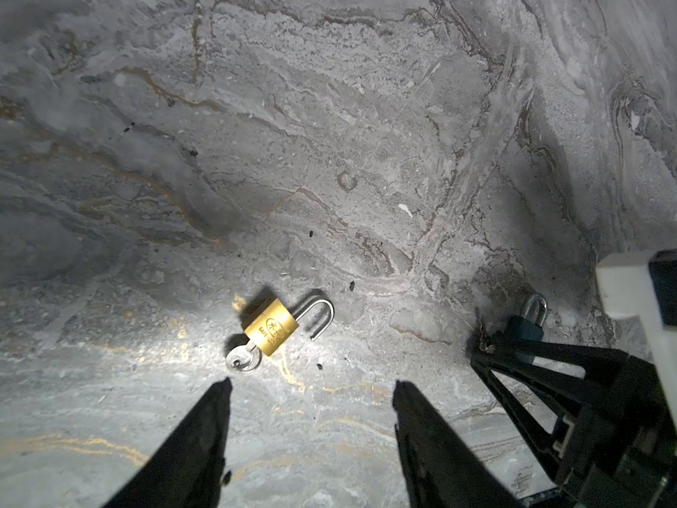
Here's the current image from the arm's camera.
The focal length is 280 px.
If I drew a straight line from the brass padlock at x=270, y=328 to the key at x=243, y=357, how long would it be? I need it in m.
About 0.022 m
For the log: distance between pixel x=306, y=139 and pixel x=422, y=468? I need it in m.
About 0.147 m
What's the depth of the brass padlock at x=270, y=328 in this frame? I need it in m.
About 0.156 m
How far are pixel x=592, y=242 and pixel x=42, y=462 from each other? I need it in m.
About 0.467 m
